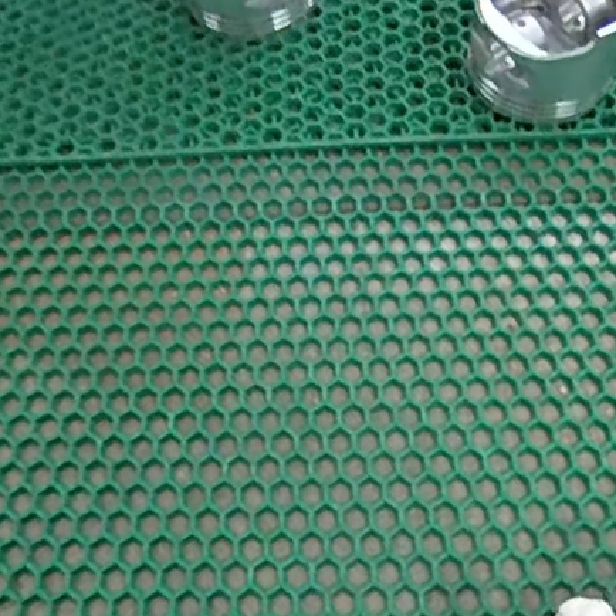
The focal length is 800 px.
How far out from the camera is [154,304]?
0.367m

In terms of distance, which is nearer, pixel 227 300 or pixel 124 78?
pixel 227 300

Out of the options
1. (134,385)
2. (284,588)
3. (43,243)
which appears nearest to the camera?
(284,588)

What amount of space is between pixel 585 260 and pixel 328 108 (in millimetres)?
147

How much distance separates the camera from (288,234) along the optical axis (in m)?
0.376

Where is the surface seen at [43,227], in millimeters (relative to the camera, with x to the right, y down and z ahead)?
(-126, -38, 389)

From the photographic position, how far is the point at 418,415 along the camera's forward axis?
333 mm

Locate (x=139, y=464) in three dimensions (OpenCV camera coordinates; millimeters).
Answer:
(-69, 64, 334)

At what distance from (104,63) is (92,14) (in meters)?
0.038

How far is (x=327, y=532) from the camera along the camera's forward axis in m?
0.315

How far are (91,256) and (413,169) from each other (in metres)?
0.158

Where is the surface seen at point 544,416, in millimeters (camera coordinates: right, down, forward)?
(98, 45, 328)

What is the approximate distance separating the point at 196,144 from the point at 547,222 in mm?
175

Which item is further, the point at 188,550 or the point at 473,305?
the point at 473,305

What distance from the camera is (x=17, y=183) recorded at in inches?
15.73

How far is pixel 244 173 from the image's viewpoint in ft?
1.281

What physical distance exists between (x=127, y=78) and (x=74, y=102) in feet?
0.097

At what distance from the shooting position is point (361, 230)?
0.374m

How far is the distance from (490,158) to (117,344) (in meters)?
0.196

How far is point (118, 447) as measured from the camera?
0.338 metres

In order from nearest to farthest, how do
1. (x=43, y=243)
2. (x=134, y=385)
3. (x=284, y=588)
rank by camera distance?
1. (x=284, y=588)
2. (x=134, y=385)
3. (x=43, y=243)

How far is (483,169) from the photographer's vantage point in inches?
15.01
